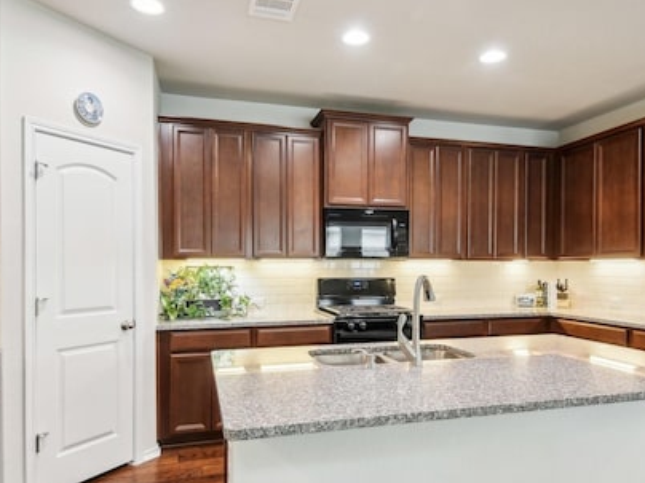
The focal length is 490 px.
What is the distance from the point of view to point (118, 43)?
3118mm

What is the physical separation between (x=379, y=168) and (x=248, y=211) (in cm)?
114

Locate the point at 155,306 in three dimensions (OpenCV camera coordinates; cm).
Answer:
(-113, 45, 335)

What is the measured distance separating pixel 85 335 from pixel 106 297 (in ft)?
0.83

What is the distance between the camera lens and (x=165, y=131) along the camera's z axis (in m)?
3.75

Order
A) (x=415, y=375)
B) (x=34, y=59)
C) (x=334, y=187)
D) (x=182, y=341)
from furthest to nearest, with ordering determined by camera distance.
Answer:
(x=334, y=187) → (x=182, y=341) → (x=34, y=59) → (x=415, y=375)

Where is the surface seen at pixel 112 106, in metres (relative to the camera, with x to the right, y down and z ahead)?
(-1.28, -0.82, 3.07)

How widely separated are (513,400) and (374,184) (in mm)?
2850

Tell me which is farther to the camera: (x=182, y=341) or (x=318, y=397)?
(x=182, y=341)

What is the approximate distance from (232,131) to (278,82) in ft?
1.73

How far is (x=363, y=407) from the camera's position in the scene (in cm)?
135

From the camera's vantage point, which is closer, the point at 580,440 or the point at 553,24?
the point at 580,440

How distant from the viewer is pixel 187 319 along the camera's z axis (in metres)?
3.60

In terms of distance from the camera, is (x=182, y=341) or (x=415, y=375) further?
(x=182, y=341)

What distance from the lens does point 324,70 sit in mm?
3521

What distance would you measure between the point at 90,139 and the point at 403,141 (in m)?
2.40

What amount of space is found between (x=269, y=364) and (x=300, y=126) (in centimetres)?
279

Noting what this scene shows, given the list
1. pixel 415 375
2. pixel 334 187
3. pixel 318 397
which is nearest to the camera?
pixel 318 397

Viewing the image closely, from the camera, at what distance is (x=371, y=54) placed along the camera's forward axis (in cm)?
325

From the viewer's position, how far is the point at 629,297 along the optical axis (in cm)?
411

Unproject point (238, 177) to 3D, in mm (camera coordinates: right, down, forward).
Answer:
(-656, -496, 3895)

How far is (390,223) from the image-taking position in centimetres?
414

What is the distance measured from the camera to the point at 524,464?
1690 millimetres
